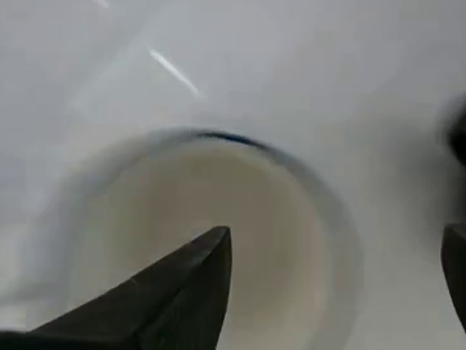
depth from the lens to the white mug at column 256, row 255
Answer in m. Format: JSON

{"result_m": 0.223}

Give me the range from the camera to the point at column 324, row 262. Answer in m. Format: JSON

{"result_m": 0.226}

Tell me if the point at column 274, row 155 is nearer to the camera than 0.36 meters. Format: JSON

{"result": true}

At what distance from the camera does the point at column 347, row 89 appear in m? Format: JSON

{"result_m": 0.218}

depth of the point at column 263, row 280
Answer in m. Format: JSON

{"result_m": 0.224}

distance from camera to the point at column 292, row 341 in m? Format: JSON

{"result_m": 0.229}

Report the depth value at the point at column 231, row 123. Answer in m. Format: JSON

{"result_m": 0.215}

